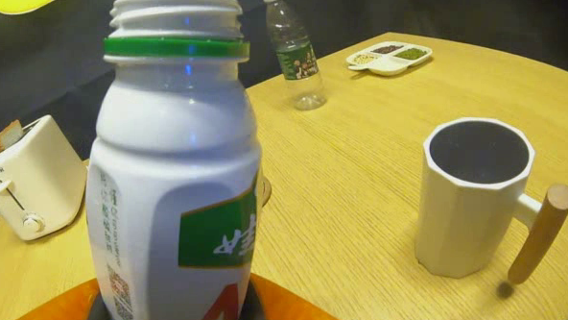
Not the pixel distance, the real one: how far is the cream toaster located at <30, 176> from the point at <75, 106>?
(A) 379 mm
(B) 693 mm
A
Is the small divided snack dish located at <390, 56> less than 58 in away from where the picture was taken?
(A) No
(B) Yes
B
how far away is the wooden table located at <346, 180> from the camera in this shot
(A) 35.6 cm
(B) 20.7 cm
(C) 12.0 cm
A
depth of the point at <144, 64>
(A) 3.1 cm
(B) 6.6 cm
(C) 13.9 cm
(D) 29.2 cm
B
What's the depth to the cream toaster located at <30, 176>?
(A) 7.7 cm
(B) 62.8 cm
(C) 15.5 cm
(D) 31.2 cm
D
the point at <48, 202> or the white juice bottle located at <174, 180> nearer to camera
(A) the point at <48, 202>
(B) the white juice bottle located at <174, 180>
B
